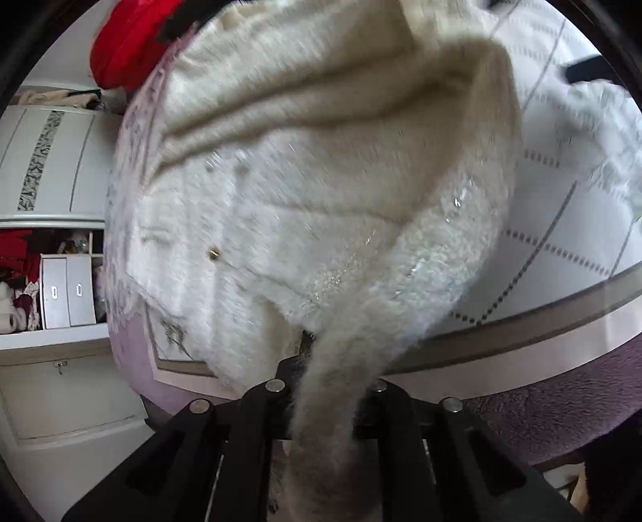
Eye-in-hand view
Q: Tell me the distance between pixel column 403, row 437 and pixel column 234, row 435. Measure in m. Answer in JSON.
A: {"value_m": 0.05}
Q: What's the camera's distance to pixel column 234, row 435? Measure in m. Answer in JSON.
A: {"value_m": 0.06}
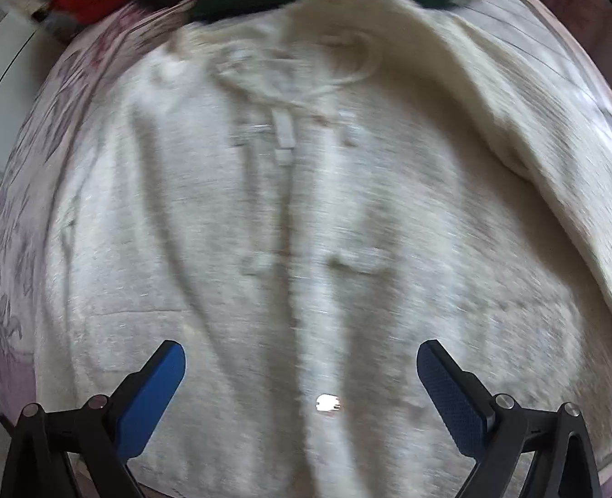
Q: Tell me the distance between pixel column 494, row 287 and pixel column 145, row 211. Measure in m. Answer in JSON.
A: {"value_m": 0.30}
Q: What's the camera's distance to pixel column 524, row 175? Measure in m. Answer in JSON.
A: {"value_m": 0.17}
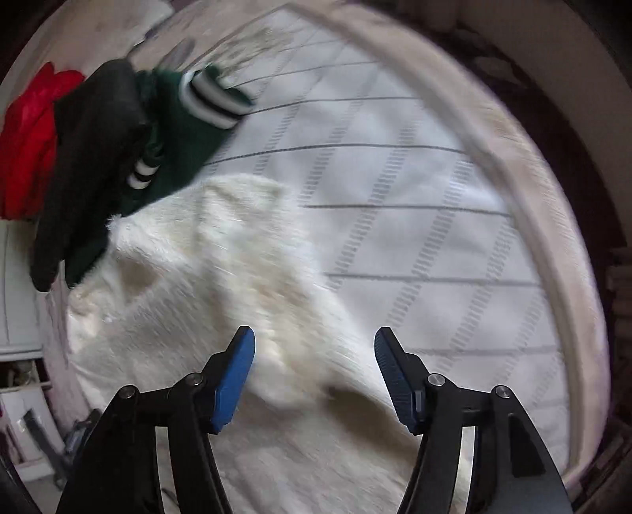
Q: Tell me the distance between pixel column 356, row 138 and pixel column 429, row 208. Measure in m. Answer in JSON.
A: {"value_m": 0.09}
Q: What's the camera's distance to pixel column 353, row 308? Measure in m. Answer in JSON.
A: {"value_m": 0.18}
